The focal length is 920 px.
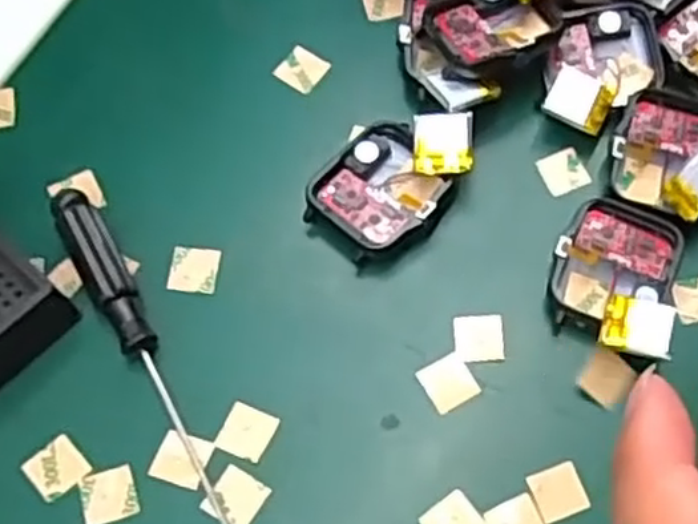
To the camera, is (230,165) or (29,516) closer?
(29,516)

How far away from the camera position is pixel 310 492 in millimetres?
277

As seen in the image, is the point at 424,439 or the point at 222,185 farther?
the point at 222,185

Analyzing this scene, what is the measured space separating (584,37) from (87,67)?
7.07 inches

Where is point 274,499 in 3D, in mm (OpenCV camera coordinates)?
(-22, 71, 277)

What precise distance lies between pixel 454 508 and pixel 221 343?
91 mm

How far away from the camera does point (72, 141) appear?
336 millimetres

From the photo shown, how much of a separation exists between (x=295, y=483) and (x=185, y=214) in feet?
0.33

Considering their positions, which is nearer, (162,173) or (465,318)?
(465,318)

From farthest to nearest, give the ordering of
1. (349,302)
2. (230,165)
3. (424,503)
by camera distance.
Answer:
1. (230,165)
2. (349,302)
3. (424,503)

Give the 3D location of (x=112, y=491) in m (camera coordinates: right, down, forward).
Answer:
(-0.070, 0.069, 0.282)

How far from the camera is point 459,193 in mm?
311

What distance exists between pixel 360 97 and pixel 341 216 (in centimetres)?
5.2

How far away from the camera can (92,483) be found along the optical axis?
0.28 meters

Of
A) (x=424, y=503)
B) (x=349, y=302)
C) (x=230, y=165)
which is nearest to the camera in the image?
(x=424, y=503)

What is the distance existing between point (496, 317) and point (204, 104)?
0.13m

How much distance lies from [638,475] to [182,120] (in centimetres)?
23.5

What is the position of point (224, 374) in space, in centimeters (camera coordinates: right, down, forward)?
(-3.9, 3.5, 29.4)

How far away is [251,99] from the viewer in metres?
0.34

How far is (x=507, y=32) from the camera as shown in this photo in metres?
0.32

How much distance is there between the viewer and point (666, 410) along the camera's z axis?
6.36 inches

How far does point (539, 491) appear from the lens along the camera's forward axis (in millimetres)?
272

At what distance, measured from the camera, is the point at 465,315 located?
0.969 ft
